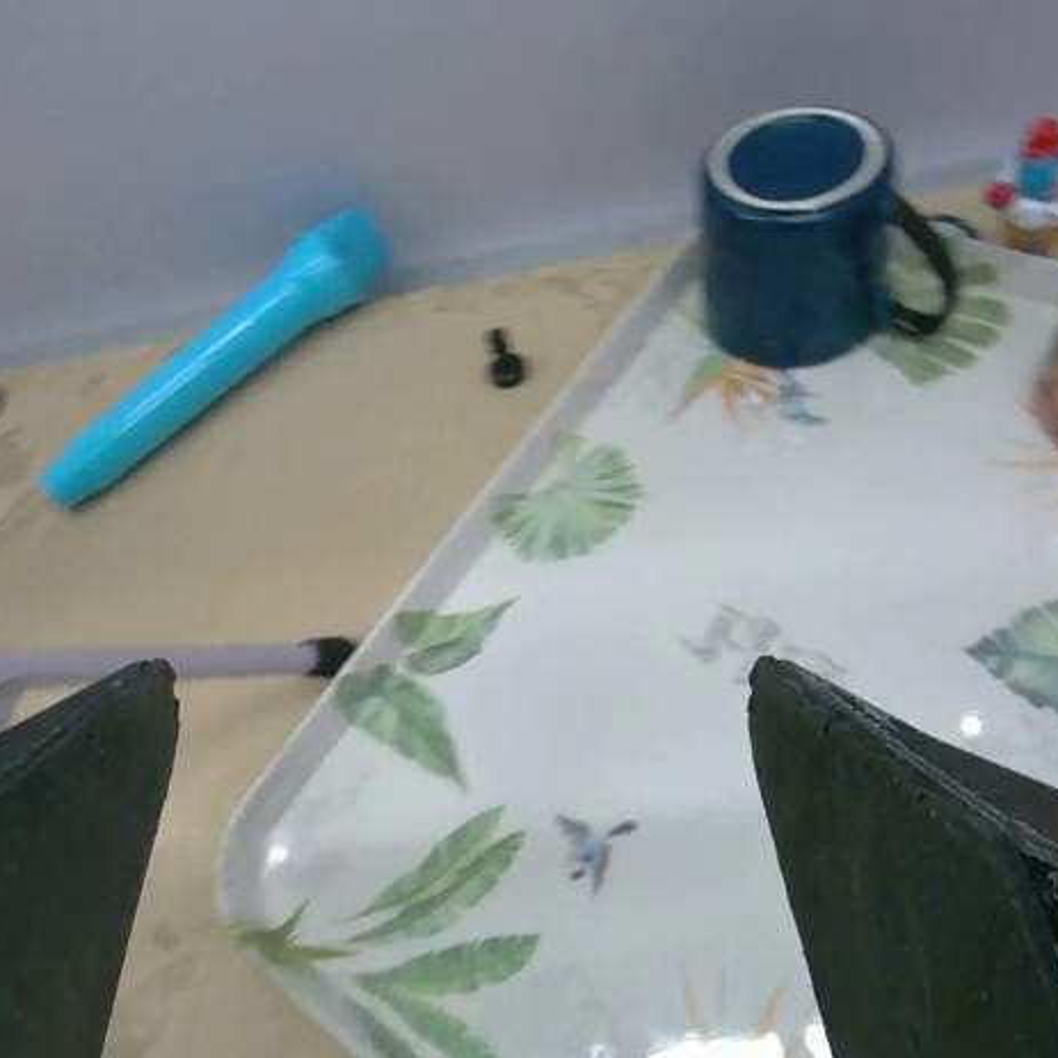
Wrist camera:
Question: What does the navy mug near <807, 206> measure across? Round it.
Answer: roughly 9 cm

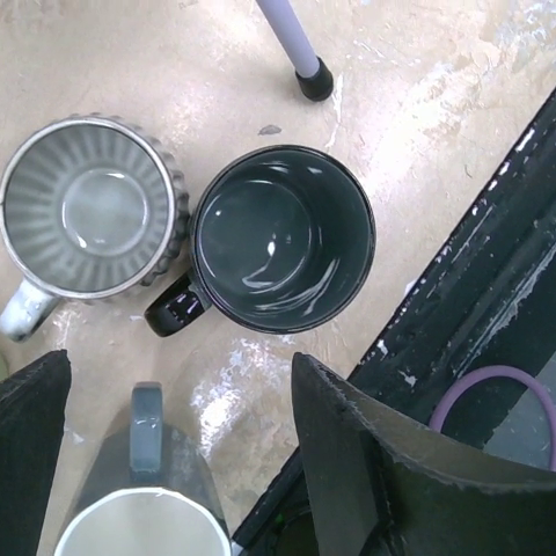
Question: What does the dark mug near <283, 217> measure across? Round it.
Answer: roughly 9 cm

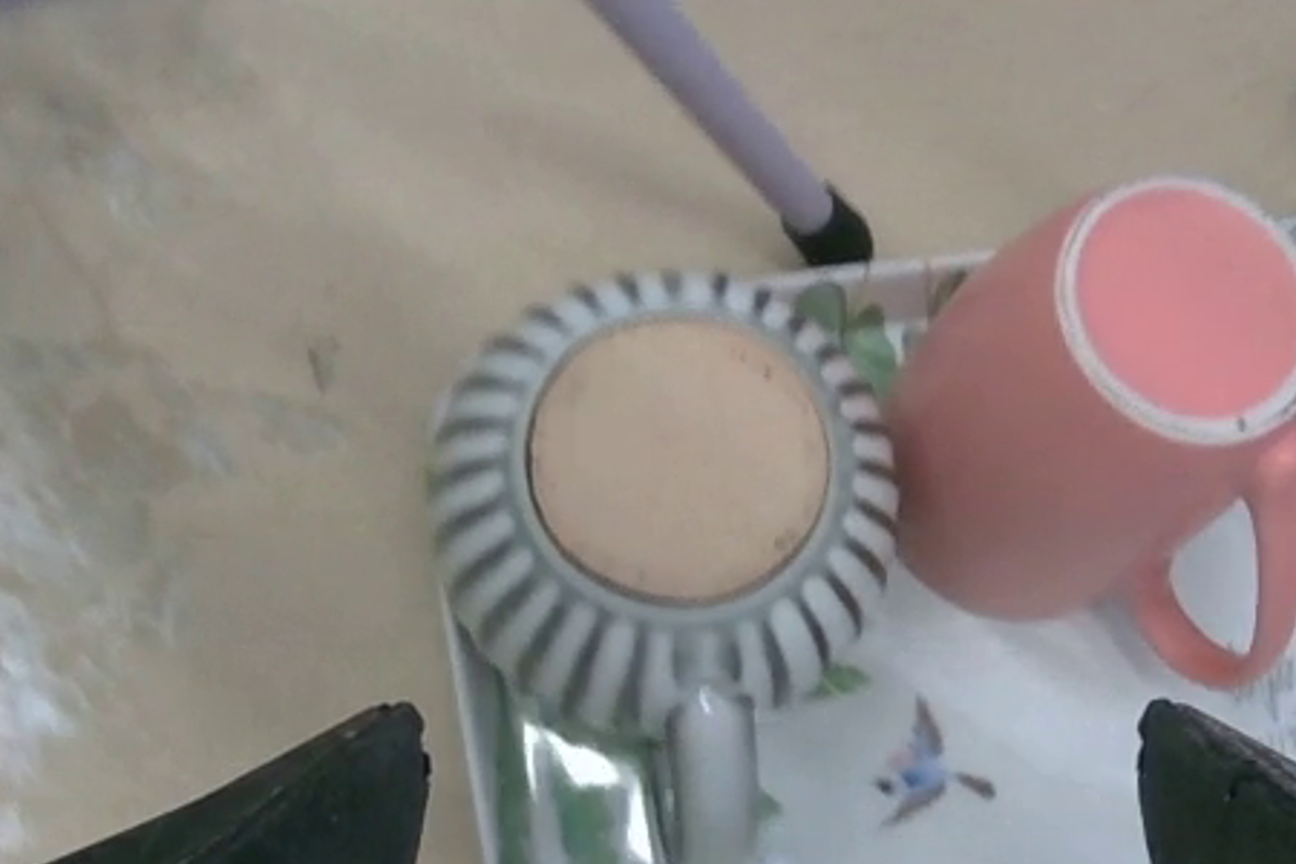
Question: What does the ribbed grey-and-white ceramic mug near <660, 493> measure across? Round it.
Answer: roughly 10 cm

